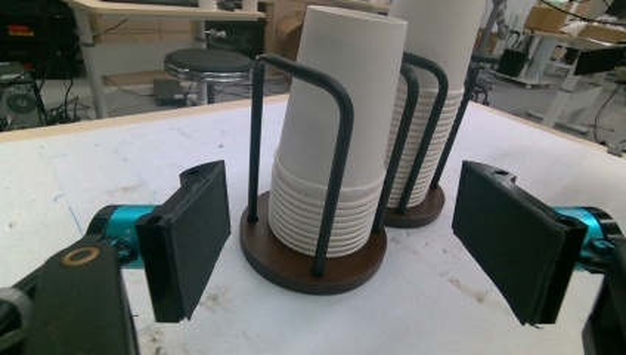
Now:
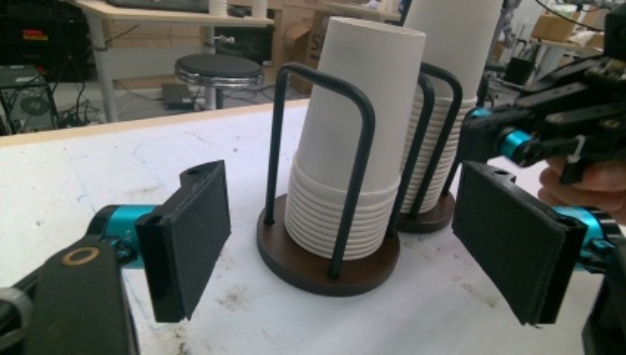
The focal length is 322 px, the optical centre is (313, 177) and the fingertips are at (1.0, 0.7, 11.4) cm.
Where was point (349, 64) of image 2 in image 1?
[328, 54]
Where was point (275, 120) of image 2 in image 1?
[253, 114]
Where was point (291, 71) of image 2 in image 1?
[268, 63]
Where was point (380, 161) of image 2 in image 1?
[362, 156]
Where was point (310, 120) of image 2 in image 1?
[290, 114]
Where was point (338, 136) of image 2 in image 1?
[318, 130]
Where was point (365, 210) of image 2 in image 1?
[350, 206]
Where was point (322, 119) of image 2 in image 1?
[302, 112]
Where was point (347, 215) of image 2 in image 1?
[329, 211]
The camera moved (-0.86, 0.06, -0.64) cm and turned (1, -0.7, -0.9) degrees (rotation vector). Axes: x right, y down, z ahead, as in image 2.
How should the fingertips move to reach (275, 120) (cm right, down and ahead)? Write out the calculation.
Same point in image 1: (253, 114)
Lens distortion: small
Corrected for the turn = (253, 114) rotated by (-1, 0.7, 0.9) degrees = (258, 119)
Disparity in x = 258 - 275 = -17 px
Pixels from centre = 258 - 313 = -55 px
Depth = (focal length * move right - pixels from centre * move ahead) / disparity = (322 * (-0.86) - (-55) * (-0.64)) / (-17) = (-276.92 - 35.2) / (-17) = -312.12 / (-17) = 18.4 cm
Right of the camera = (x - centre x) * depth / focal length = (275 - 313) * 18.4 / 322 = -2.2 cm
Down from the camera = (y - centre y) * depth / focal length = (120 - 177) * 18.4 / 322 = -3.3 cm
From the fingertips = (right, down, depth) - fingertips = (-2.2, -3.3, 18.4) - (1.0, 0.7, 11.4) = (-3.2, -4.0, 7.0) cm
If I closed now, would that point be between the fingertips? no
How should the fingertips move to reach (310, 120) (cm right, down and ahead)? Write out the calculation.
Same point in image 1: (290, 114)
Lens distortion: small
Corrected for the turn = (290, 114) rotated by (-1, 0.7, 0.9) degrees = (295, 120)
Disparity in x = 295 - 310 = -15 px
Pixels from centre = 295 - 313 = -18 px
Depth = (focal length * move right - pixels from centre * move ahead) / disparity = (322 * (-0.86) - (-18) * (-0.64)) / (-15) = (-276.92 - 11.52) / (-15) = -288.44 / (-15) = 19.2 cm
Right of the camera = (x - centre x) * depth / focal length = (310 - 313) * 19.2 / 322 = -0.2 cm
Down from the camera = (y - centre y) * depth / focal length = (120 - 177) * 19.2 / 322 = -3.4 cm
From the fingertips = (right, down, depth) - fingertips = (-0.2, -3.4, 19.2) - (1.0, 0.7, 11.4) = (-1.2, -4.1, 7.8) cm
If I closed now, would that point be between the fingertips? no
